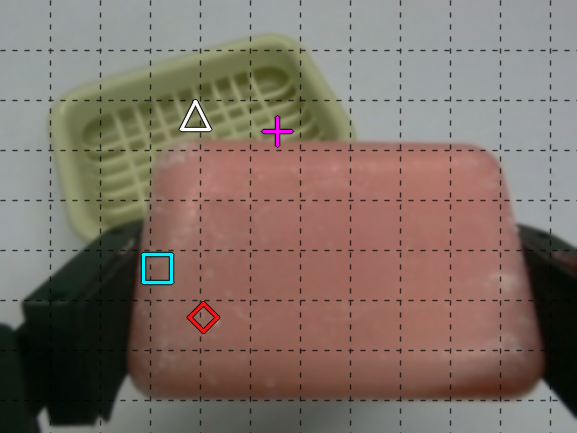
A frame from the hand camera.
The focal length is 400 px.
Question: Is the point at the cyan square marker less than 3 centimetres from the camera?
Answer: no

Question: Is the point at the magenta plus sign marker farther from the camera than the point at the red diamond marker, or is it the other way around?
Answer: the point at the magenta plus sign marker

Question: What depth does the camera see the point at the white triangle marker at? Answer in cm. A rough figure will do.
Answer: approximately 19 centimetres

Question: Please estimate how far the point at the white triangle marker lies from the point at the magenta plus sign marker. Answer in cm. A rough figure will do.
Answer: approximately 4 centimetres

